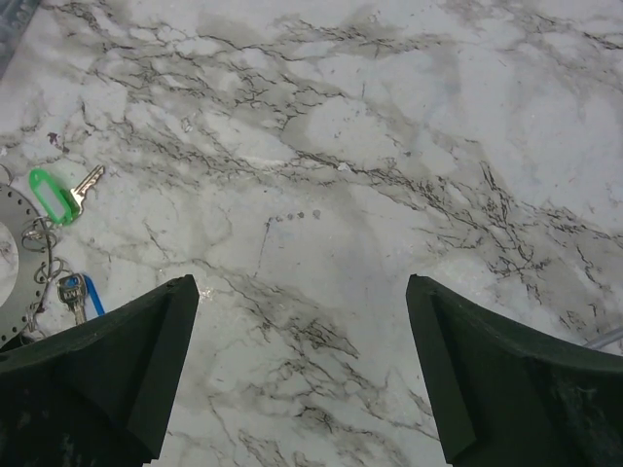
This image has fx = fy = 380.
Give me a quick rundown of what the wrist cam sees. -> A white marble-look surface with grey veining takes up most of the view, with two dark gripper fingers at the bottom corners. Along the left edge there's a key with a green tag, another key beside something blue, a thin chain and part of a grey ring-shaped object. A grey object is cut off at the top left, and a thin grey strip shows at the right edge.
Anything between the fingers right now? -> No, the gripper's empty.
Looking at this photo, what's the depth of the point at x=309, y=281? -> 26.7 centimetres.
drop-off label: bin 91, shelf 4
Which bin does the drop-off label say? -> Bin 91
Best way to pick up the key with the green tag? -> Grip the green tag by its sides and lift slowly.
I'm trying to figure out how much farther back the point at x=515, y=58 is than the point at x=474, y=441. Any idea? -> 16.8 centimetres.
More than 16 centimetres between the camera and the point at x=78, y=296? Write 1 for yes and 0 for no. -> 1
